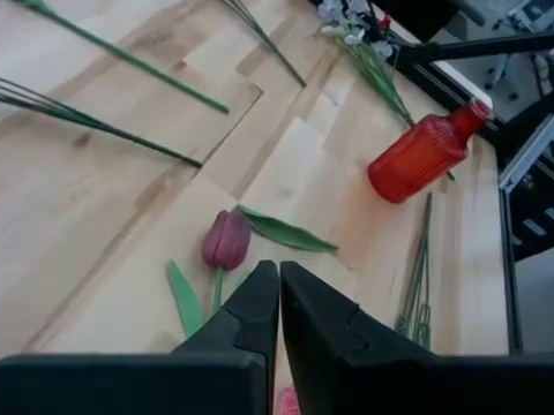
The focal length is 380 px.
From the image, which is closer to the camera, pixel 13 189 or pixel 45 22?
pixel 13 189

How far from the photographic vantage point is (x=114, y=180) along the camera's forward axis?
0.270 m

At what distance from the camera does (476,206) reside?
52.8cm

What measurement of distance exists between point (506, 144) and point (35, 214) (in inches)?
27.28

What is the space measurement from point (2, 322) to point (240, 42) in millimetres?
384

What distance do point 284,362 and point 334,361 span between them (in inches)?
8.79

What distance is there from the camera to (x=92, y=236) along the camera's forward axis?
0.241m

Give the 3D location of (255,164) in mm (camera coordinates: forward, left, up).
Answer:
(355, 21, 41)

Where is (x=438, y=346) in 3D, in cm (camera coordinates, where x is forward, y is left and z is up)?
(35.4, -14.7, -12.8)

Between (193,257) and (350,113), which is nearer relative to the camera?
(193,257)

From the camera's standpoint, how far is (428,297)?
0.382 metres

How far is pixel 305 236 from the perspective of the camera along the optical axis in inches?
13.19

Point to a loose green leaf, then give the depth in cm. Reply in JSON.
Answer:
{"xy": [290, 234], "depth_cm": 32.8}

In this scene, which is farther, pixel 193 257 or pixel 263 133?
pixel 263 133

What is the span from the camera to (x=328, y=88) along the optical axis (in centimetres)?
49.4

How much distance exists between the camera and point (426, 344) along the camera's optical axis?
340 millimetres

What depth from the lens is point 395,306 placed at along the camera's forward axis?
35.3 cm

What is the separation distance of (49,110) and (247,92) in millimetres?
204
